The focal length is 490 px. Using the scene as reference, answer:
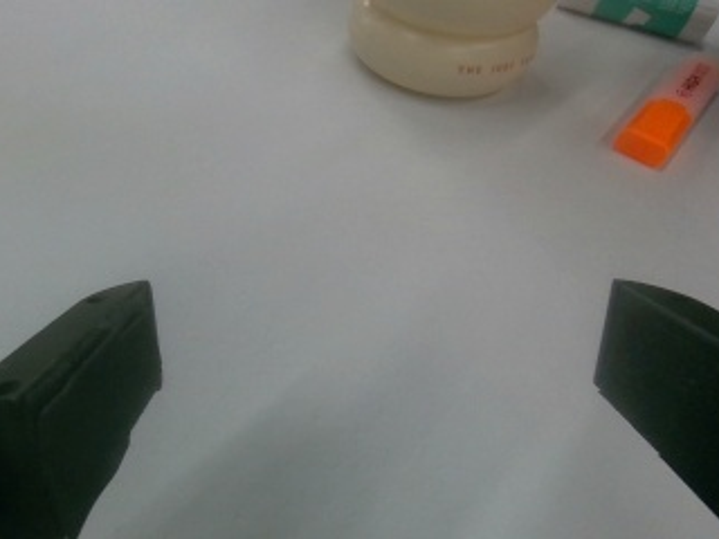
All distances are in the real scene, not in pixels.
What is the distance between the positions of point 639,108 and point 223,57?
0.23 metres

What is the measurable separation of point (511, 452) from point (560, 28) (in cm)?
30.3

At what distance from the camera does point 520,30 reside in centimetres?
23.6

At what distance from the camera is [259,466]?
0.13 metres

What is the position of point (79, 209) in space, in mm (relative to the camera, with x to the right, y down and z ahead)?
(-105, -22, 177)

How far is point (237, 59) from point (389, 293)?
6.59 inches

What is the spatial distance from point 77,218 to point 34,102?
0.277ft

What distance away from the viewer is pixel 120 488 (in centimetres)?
12.1

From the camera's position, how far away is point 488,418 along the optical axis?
147 mm

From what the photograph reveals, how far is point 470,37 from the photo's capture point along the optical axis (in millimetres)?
228

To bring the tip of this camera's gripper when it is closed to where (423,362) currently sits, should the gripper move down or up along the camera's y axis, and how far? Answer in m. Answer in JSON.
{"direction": "down", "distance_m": 0.022}

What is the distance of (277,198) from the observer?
19.4 cm

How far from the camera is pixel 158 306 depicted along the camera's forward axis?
0.16 meters

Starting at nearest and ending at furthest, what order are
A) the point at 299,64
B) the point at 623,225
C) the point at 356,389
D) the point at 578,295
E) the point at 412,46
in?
1. the point at 356,389
2. the point at 578,295
3. the point at 623,225
4. the point at 412,46
5. the point at 299,64

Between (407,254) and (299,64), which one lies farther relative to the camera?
(299,64)

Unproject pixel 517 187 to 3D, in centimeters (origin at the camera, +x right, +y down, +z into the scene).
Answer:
(6.9, -3.6, 21.9)

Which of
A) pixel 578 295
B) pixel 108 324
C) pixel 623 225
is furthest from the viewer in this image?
pixel 623 225

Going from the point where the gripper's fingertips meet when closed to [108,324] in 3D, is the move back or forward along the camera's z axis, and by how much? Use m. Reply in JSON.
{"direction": "back", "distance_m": 0.042}

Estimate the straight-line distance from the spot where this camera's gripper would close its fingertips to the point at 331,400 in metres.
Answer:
0.04

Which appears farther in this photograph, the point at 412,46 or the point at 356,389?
the point at 412,46

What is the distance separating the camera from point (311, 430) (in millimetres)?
137

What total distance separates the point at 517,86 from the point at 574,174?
0.244 feet

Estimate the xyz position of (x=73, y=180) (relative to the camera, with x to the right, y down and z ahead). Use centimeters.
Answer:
(-11.4, -3.5, 18.6)

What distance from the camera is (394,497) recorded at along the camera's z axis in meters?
0.13

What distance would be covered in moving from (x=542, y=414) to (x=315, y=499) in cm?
7.3

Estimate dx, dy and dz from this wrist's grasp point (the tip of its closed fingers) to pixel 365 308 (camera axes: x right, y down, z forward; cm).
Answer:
(-0.1, 0.6, 5.3)

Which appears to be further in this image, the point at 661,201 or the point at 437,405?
the point at 661,201
